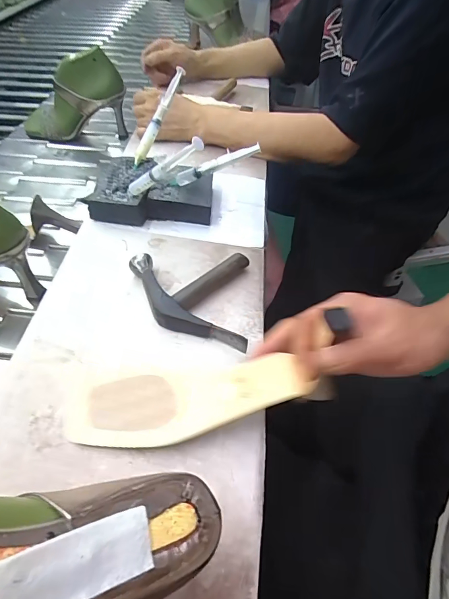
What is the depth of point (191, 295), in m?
0.409
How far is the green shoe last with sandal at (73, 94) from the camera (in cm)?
75.8
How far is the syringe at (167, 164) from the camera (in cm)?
46.2
